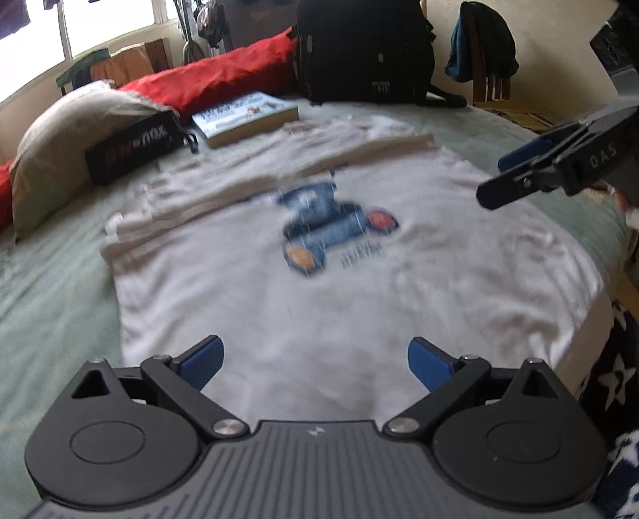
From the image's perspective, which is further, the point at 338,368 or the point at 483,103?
the point at 483,103

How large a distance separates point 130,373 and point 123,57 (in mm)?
1891

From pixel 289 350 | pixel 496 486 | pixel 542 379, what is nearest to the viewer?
pixel 496 486

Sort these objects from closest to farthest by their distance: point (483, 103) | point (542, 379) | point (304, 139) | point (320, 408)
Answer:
point (542, 379) → point (320, 408) → point (304, 139) → point (483, 103)

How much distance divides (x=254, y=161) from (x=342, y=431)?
375mm

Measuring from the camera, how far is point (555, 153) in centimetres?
11.6

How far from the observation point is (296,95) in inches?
28.29

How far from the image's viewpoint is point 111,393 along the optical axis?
2.57 inches

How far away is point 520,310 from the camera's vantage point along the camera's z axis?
17.9cm

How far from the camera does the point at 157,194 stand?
13.58 inches

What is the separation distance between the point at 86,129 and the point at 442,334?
2.316 feet

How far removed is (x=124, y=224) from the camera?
0.27m

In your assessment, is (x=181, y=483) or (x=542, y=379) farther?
(x=542, y=379)

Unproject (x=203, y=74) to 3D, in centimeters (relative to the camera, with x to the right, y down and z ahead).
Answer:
(-34.4, -59.2, 71.5)

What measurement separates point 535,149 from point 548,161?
0.352 ft

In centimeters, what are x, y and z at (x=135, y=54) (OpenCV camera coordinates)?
(-102.9, -122.2, 111.8)

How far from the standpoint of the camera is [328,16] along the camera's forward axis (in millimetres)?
514

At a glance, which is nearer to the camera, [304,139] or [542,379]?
[542,379]

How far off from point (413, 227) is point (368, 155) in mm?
154

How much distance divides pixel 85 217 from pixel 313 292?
421 millimetres

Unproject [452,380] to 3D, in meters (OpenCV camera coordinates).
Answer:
(0.042, 0.034, 0.080)

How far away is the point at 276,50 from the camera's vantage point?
716mm

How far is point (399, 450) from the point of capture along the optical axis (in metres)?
0.05
